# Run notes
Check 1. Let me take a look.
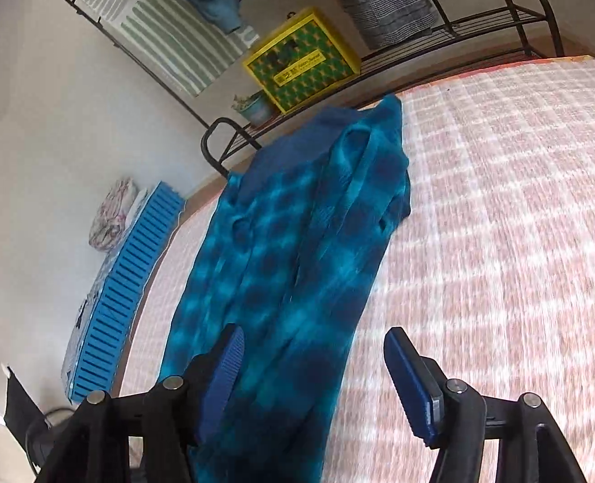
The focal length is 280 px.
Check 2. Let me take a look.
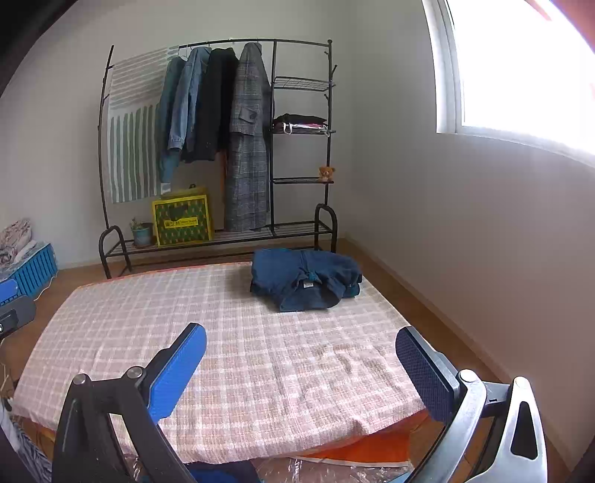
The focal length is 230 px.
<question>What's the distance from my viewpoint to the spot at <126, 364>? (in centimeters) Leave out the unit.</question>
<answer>35.0</answer>
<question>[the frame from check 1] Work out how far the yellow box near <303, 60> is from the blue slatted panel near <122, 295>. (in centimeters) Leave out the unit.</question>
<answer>167.7</answer>
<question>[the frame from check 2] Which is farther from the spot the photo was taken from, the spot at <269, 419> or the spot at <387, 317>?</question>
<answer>spot at <387, 317></answer>
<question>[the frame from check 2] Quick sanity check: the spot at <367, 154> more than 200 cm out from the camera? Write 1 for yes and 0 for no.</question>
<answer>0</answer>
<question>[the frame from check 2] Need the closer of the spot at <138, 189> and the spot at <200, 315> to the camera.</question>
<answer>spot at <200, 315></answer>
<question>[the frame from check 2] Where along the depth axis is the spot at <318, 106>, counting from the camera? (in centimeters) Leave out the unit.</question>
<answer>136.5</answer>
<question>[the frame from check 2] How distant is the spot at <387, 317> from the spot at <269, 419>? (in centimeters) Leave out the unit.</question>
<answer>39.2</answer>
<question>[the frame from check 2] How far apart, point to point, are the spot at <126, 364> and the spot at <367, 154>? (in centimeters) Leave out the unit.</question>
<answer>165.5</answer>
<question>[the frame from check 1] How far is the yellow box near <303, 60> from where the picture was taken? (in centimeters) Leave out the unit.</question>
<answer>75.1</answer>
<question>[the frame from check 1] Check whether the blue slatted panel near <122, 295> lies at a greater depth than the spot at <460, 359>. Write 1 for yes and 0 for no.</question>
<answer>1</answer>
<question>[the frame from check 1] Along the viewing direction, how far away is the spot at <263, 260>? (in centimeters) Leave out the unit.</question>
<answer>33.5</answer>
